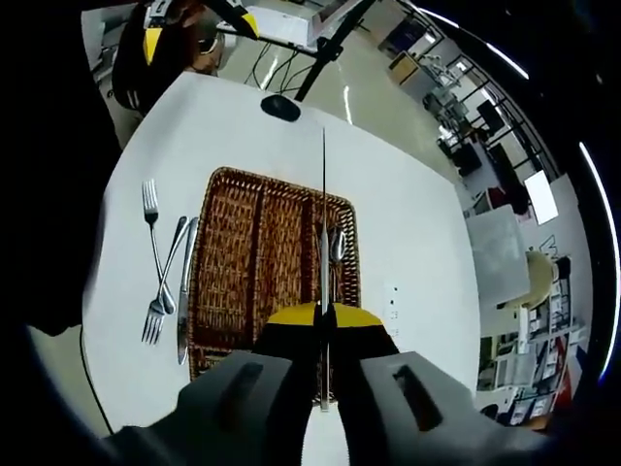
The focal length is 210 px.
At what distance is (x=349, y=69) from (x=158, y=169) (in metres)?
3.778

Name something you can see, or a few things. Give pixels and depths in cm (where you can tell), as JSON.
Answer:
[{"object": "tray", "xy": [243, 262], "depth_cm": 28.8}, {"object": "knife", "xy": [323, 194]}, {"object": "spoons", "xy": [334, 248], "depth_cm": 35.9}]

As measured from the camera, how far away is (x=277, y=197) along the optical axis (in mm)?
355

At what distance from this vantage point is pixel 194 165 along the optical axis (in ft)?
1.001

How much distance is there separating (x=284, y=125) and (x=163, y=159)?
283 millimetres

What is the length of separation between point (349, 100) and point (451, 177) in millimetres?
2329

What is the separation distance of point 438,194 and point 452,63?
20.350 feet

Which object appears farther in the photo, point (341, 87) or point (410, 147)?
point (410, 147)

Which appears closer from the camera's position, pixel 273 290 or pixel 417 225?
pixel 273 290

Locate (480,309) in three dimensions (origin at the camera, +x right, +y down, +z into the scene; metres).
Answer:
(0.714, 0.414, 0.642)

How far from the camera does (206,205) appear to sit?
0.248 metres

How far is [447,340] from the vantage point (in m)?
0.453

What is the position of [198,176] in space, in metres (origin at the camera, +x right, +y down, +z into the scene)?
(-0.212, -0.070, 0.304)

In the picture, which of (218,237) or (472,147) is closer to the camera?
(218,237)

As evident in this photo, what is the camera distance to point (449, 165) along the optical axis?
11.229 feet

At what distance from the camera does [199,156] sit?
31.5cm

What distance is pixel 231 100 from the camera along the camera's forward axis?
1.300 ft

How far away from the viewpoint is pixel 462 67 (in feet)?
11.838
